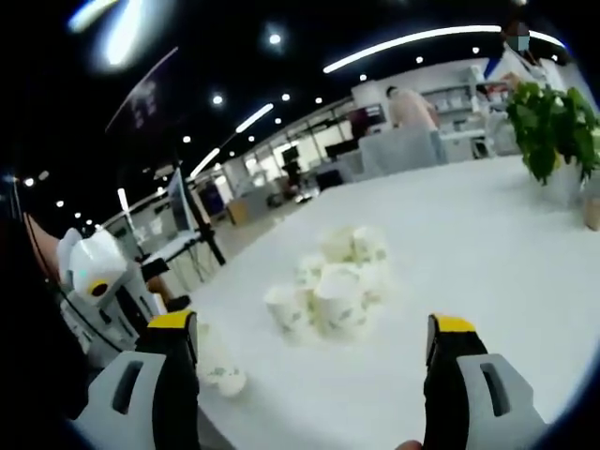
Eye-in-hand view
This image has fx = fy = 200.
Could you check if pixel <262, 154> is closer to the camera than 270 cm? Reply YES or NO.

NO

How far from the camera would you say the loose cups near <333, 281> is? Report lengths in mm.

231 mm

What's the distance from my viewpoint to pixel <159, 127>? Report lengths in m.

2.67 m

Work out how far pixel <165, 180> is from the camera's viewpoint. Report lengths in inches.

186 in

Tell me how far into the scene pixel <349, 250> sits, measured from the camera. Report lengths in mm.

338 mm

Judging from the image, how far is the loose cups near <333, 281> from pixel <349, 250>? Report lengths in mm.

116 mm

